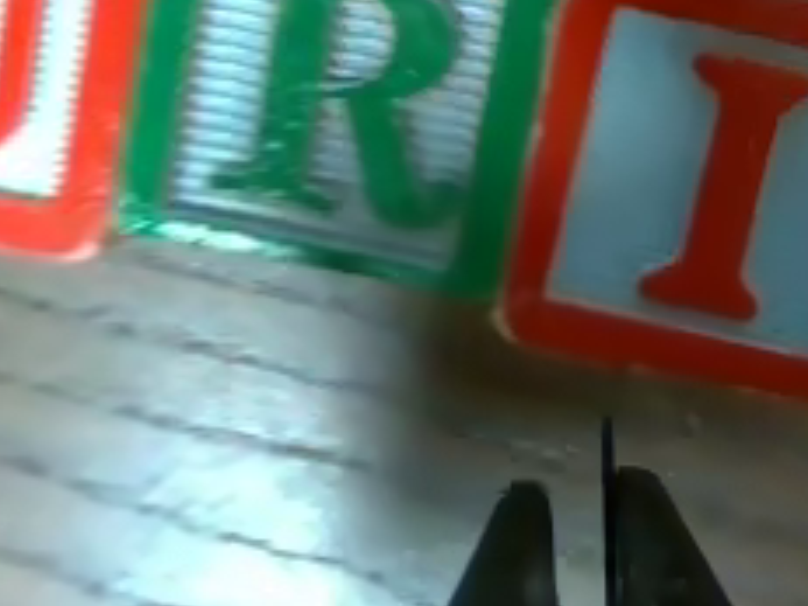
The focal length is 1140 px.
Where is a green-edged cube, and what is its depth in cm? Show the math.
Position in the image: (351, 15)
Opposite edges: (149, 48), (530, 121)
Span in the image = √((530 - 149)² + (121 - 48)²) = 388 px
Physical span ≈ 2.9 cm
Distance from the camera = focal length · physical span / span in the image = 1140 · 2.9 / 388 = 8.5 cm
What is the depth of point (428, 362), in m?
0.118
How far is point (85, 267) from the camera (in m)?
0.117
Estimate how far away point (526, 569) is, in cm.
7.7
